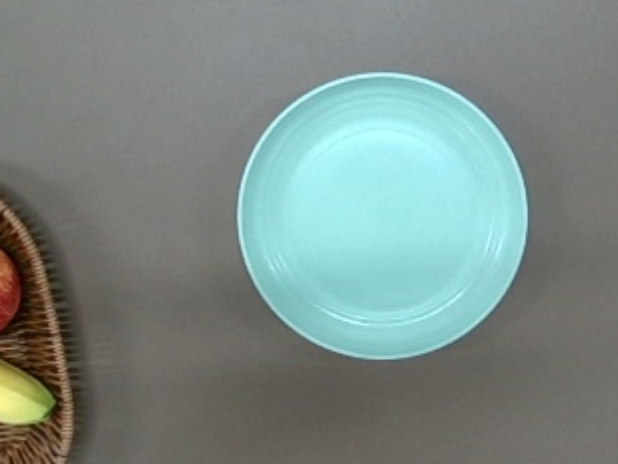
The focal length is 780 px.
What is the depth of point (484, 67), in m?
0.537
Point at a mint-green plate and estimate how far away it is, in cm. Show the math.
Location: (380, 211)
Edge pixels: (237, 215), (526, 215)
Apparent size = 526 - 237 = 289 px
True size ≈ 19.6 cm
Depth = focal length * true size / apparent size = 780 * 19.6 / 289 = 52.9 cm
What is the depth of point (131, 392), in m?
0.580
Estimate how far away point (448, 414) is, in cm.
57.3
